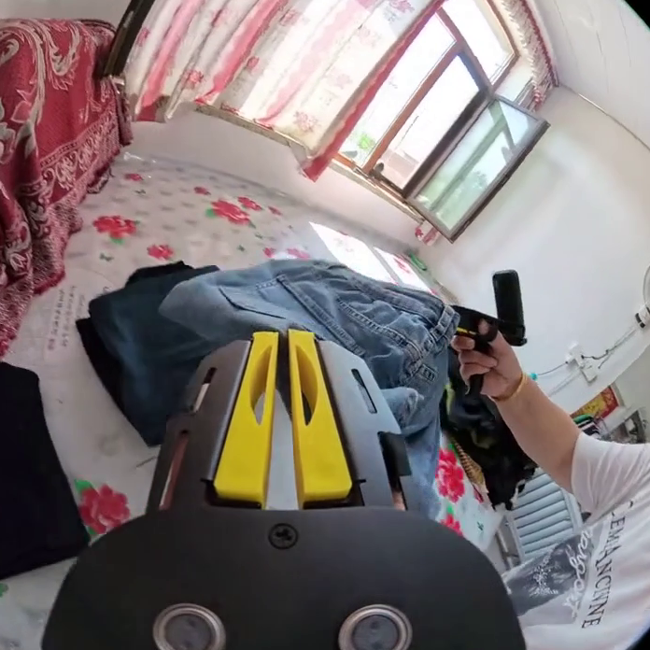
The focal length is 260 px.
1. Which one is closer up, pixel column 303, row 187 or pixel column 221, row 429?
pixel column 221, row 429
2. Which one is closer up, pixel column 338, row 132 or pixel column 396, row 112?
pixel column 338, row 132
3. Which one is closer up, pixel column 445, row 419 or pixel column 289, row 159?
pixel column 445, row 419
